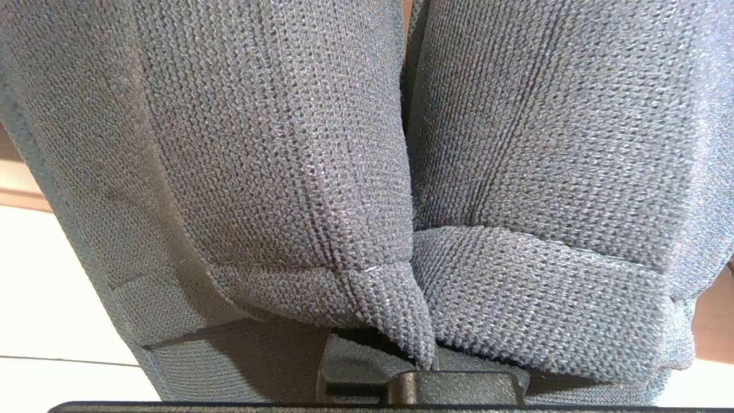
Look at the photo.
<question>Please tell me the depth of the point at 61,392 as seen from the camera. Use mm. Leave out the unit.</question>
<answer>413</answer>
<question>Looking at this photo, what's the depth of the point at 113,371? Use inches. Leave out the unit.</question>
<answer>17.0</answer>
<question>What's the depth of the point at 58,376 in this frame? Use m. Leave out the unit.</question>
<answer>0.422</answer>
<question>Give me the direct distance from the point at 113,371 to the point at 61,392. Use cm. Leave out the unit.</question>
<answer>5.1</answer>
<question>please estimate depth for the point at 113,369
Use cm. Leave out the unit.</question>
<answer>43.4</answer>
